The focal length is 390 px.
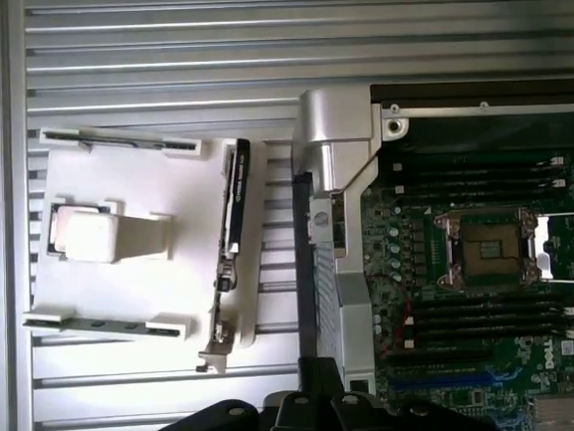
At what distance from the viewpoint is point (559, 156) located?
0.357 m

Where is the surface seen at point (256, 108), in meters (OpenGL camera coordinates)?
(-0.030, 0.104, -0.386)

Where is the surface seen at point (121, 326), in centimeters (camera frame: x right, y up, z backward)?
(-15.0, -10.1, -35.2)

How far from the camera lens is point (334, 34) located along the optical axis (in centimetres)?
39.0

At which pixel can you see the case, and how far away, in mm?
[339,127], 212 mm

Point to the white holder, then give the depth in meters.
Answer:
(129, 278), 0.365 meters

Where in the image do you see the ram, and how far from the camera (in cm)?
(119, 137), 35.3 cm

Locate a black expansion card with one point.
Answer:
(235, 202)

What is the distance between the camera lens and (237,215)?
0.301 metres

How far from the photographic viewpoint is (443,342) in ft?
1.167

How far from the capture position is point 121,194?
0.370 meters

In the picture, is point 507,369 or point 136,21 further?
point 136,21

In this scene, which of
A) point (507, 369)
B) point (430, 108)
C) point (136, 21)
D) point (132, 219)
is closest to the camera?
point (430, 108)

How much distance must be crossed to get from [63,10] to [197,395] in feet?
1.315

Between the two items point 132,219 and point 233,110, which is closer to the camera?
point 132,219

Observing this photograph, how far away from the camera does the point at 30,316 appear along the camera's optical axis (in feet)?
1.110

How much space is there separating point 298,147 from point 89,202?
8.82 inches

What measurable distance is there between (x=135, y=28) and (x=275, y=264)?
27.2 centimetres

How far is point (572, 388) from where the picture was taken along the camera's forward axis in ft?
1.169

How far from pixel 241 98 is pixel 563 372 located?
401 mm

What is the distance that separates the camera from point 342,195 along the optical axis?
0.226 m
